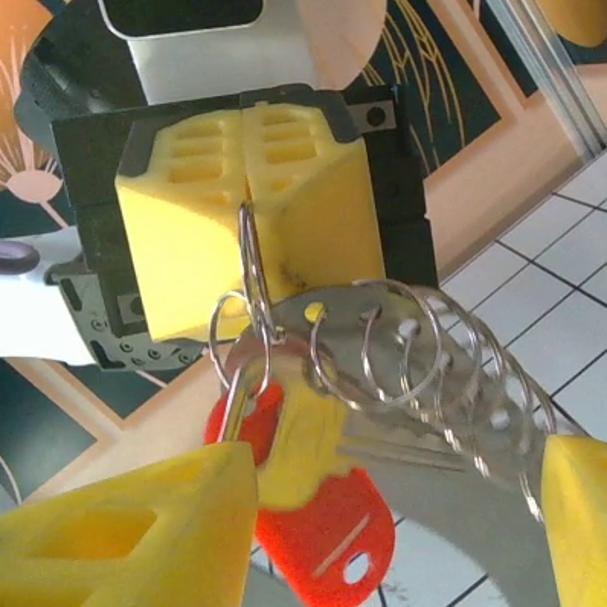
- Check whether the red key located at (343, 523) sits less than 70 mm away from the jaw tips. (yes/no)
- Yes
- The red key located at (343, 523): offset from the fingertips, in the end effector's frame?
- 10 mm left, 28 mm down, 13 mm forward
